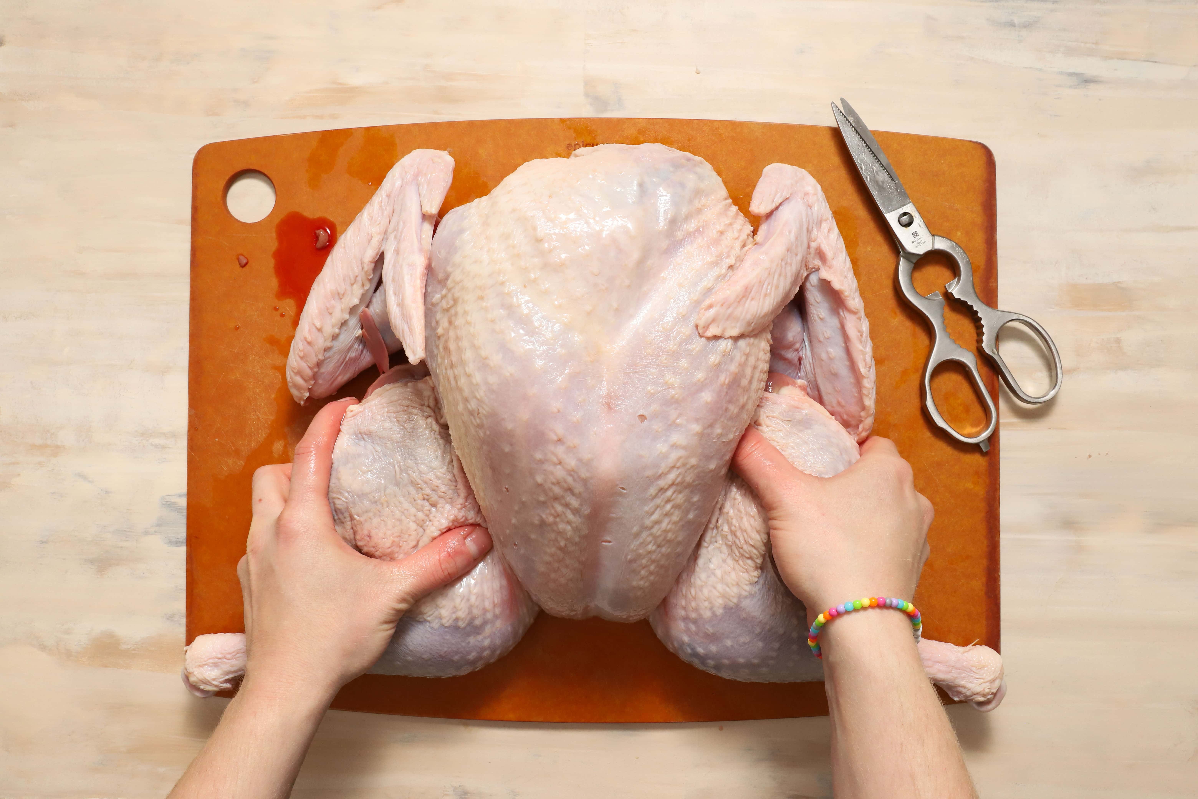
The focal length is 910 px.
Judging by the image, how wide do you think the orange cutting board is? 49.8cm
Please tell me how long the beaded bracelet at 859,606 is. 5.4cm
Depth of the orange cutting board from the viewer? 55.6cm
